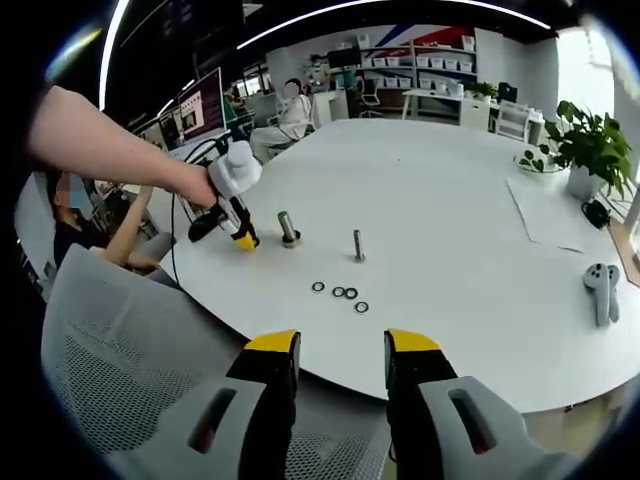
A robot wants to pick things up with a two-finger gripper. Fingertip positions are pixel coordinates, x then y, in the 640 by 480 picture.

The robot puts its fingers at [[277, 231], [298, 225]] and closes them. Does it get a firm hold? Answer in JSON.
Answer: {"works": true}

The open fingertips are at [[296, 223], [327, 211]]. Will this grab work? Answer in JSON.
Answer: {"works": false, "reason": "misses"}

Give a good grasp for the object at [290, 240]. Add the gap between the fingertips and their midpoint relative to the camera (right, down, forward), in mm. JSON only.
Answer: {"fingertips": [[271, 234], [303, 221]], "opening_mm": 63, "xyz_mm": [-79, -21, 372]}

